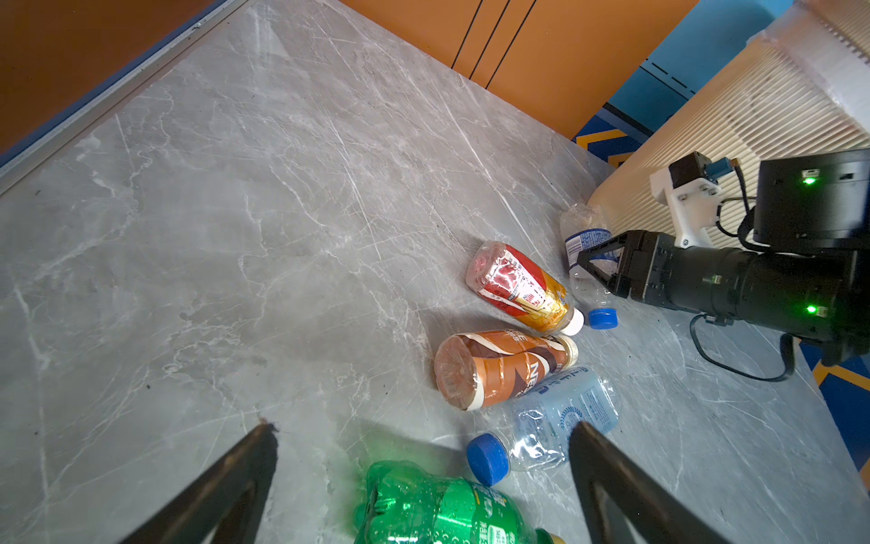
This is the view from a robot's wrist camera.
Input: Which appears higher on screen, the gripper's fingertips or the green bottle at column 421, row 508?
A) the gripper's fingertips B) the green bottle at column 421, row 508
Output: A
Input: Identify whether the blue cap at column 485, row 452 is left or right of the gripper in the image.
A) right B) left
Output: A
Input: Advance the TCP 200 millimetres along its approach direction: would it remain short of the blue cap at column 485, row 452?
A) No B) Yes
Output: A
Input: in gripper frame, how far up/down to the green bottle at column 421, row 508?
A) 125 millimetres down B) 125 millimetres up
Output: A
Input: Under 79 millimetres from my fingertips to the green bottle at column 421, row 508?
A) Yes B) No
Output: B
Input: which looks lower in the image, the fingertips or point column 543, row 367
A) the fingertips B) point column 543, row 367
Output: A
